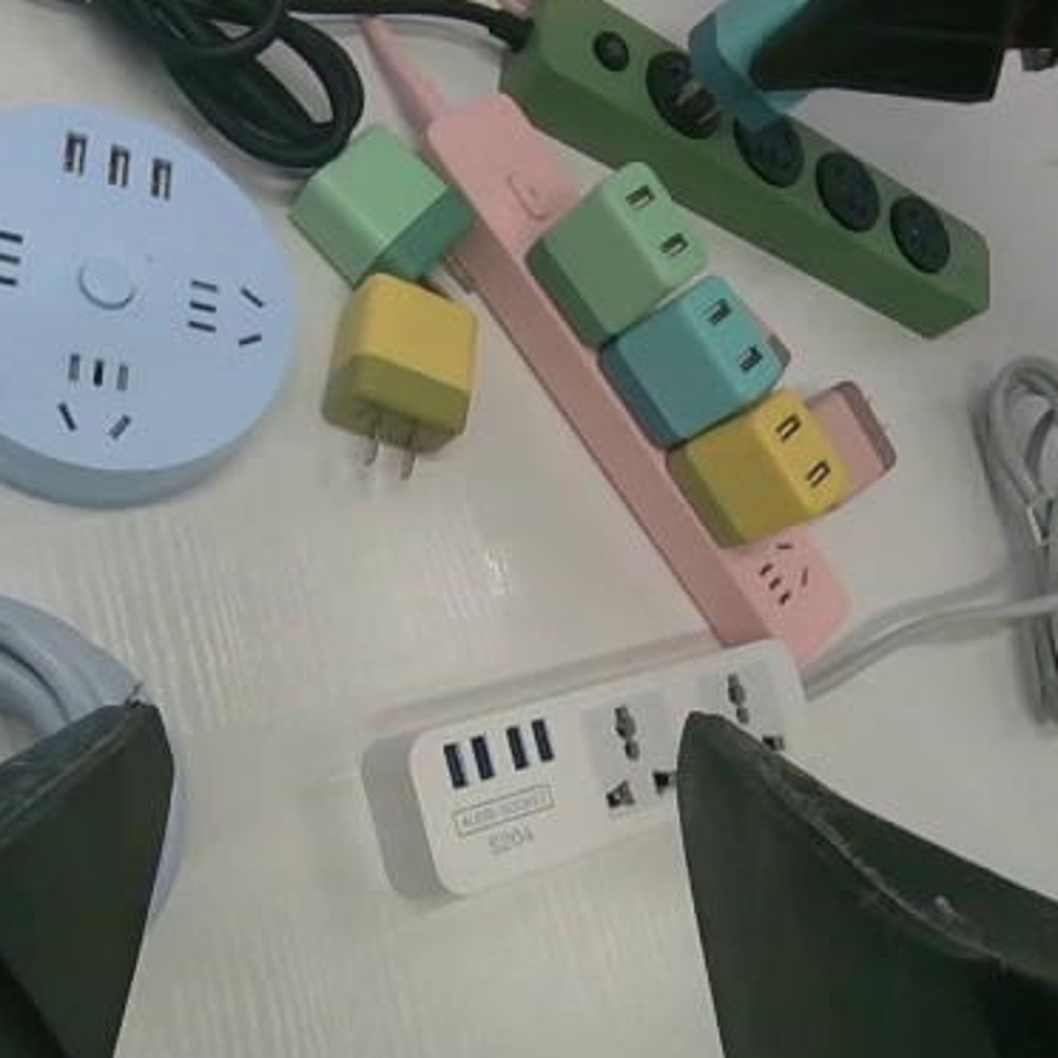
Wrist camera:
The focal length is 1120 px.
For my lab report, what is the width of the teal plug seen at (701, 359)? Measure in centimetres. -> 5.0 cm or so.
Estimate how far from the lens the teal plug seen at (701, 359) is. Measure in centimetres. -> Its depth is about 34.7 cm.
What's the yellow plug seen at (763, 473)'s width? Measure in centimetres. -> Something like 4.8 cm.
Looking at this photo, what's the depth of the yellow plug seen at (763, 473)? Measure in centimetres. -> 35.4 cm.
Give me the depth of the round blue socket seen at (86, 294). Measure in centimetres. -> Looks like 29.5 cm.
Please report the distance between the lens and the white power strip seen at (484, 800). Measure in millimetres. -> Maybe 319 mm.
